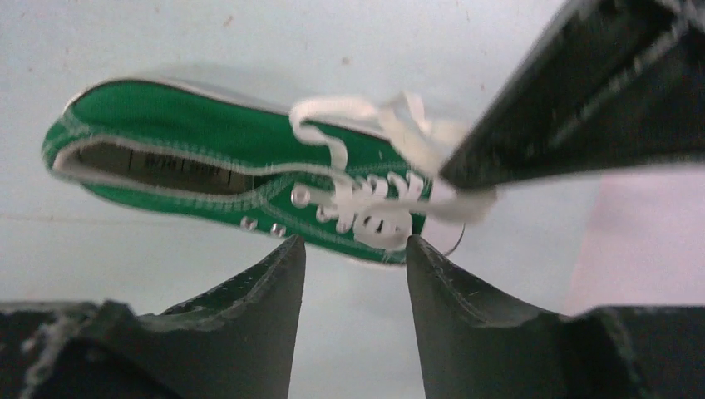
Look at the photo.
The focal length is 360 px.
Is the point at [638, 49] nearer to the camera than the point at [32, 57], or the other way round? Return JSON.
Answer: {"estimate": "point at [638, 49]"}
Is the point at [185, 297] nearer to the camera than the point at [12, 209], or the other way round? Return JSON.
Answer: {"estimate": "point at [12, 209]"}
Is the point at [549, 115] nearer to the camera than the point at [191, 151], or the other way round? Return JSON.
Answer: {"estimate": "point at [549, 115]"}
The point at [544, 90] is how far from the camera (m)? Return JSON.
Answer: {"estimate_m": 0.112}
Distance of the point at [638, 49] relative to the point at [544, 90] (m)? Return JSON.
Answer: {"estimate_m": 0.025}
